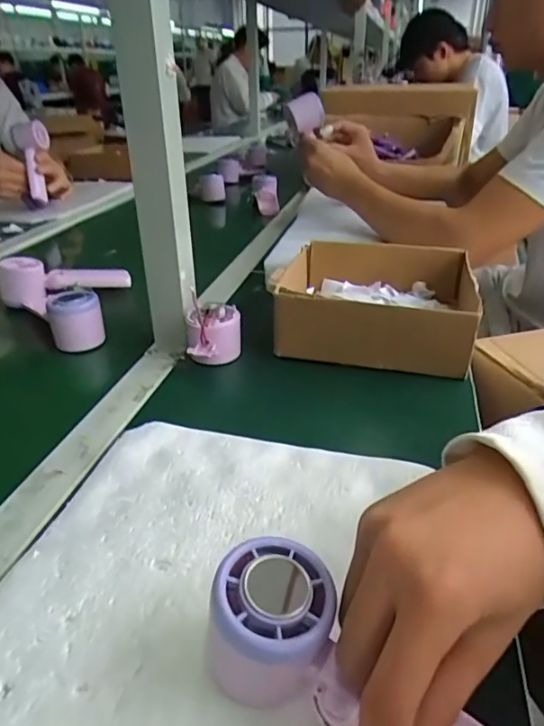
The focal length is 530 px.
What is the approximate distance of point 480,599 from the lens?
19.9 centimetres

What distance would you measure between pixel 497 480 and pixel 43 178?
3.395 feet

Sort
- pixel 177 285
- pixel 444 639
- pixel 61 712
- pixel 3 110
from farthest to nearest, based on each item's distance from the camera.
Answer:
pixel 3 110, pixel 177 285, pixel 61 712, pixel 444 639

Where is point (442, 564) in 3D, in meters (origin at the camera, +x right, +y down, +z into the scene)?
(0.065, 0.077, 0.202)

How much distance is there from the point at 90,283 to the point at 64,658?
1.760 feet

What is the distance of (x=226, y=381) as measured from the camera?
0.551m

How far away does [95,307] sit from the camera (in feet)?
1.905

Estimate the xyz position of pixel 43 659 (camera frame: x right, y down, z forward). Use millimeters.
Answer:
(-115, 149, 266)

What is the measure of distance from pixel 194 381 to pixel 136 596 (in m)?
0.273

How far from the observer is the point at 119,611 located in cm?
29.0

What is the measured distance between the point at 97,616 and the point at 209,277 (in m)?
1.042

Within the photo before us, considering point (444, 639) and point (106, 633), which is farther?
point (106, 633)

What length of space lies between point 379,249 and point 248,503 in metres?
0.422

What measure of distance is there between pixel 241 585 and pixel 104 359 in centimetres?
43.4

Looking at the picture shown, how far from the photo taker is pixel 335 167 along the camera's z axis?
0.856 m

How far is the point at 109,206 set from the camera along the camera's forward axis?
3.460ft

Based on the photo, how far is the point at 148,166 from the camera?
49.4 centimetres

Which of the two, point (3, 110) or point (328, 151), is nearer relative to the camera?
point (328, 151)

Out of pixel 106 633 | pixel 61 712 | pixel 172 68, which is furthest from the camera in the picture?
pixel 172 68

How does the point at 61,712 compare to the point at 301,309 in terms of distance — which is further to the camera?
the point at 301,309

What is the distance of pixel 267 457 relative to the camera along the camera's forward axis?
1.342ft

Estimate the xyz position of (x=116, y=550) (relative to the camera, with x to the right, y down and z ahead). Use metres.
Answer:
(-0.096, 0.116, 0.327)

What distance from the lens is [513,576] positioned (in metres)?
0.208
